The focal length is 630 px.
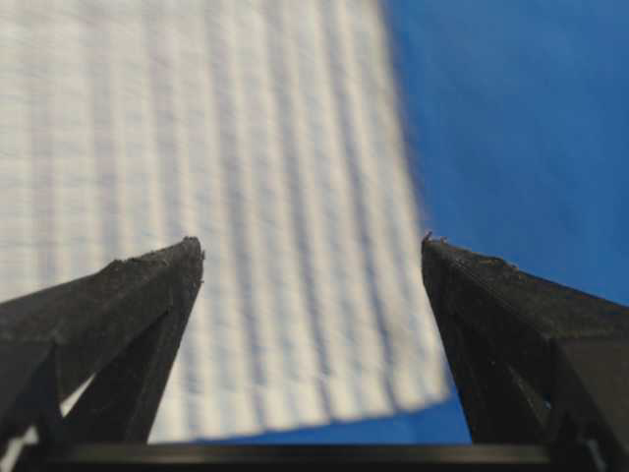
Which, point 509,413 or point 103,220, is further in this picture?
point 103,220

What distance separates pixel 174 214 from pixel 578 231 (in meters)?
0.178

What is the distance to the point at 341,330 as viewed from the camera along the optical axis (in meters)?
0.261

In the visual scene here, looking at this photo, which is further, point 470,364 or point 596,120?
point 596,120

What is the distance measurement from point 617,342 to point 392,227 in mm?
180

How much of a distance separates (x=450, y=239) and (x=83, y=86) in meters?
0.172

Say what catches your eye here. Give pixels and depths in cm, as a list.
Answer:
- towel (237, 197): 26.6 cm

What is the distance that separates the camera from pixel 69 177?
25.8 centimetres

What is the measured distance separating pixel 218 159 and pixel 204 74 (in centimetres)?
4.0

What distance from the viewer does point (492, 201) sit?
0.912 ft

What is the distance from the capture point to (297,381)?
25.4 cm

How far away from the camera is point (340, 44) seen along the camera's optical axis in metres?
0.283

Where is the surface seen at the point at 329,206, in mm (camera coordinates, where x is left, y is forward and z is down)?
(-11, 269, -11)

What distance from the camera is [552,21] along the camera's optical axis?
29.9cm

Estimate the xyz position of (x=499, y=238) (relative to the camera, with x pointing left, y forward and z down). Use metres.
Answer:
(-0.087, 0.276, 0.003)

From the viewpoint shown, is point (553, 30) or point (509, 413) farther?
point (553, 30)

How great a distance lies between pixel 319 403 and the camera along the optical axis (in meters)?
0.253

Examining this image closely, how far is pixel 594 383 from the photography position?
0.286 feet
